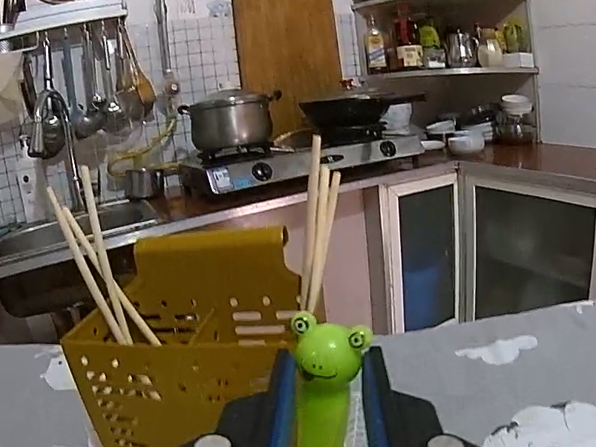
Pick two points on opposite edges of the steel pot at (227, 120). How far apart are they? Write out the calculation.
True span ≈ 16.7 cm
Edge pixels: (228, 89), (235, 147)
Span in pixels = √((235 - 228)² + (147 - 89)²) = 58 px
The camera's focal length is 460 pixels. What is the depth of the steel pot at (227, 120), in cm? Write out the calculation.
Depth = focal length · true span / span in pixels = 460 · 16.7 / 58 = 132.4 cm
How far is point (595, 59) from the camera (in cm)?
142.6
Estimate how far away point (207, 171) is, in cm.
113.3
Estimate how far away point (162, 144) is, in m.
1.497
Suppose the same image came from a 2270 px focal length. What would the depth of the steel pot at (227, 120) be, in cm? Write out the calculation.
Depth = focal length · true span / span in pixels = 2270 · 16.7 / 58 = 653.6 cm
